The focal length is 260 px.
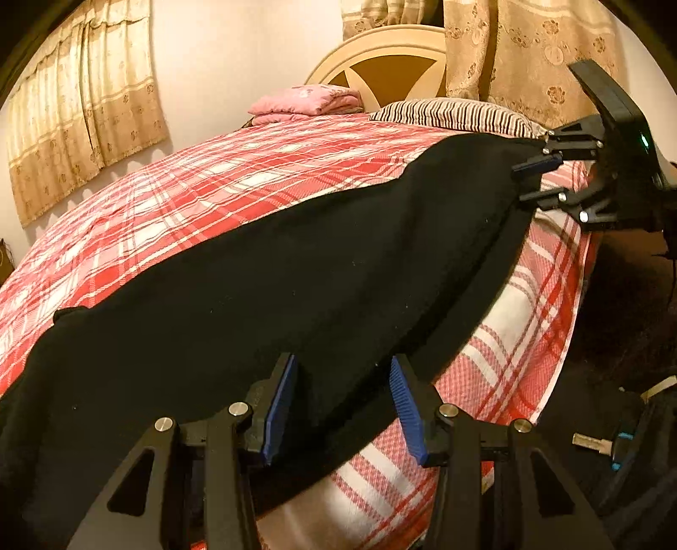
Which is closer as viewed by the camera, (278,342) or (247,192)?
(278,342)

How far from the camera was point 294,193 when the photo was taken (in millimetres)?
263

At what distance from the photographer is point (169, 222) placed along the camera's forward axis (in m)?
0.258

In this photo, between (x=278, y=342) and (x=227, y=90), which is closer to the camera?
(x=278, y=342)

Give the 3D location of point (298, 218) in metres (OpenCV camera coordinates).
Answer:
(-0.032, -0.055, 0.191)

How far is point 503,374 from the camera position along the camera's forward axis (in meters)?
0.128

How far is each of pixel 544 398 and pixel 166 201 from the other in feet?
1.699

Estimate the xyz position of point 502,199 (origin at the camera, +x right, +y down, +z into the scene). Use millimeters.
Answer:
(144, -82, 189)

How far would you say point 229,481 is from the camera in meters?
0.046

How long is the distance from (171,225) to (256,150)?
368mm

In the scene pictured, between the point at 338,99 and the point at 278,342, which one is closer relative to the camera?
the point at 278,342

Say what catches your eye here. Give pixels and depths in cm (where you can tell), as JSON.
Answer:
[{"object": "black pants", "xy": [262, 288], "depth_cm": 14.5}, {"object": "headboard", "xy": [381, 55]}, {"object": "red-and-white plaid bedspread", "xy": [177, 203], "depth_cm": 30.9}, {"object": "striped pillow", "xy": [457, 112], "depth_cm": 65.0}, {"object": "folded pink blanket", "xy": [304, 102], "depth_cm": 102.9}]

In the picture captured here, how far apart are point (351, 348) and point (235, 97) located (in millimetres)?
2554

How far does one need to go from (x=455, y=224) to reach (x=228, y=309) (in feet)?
0.536

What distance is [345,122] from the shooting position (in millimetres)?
761

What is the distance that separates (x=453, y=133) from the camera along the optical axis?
22.78 inches

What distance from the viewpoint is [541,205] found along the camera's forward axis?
172mm

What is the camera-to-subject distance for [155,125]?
136.5cm
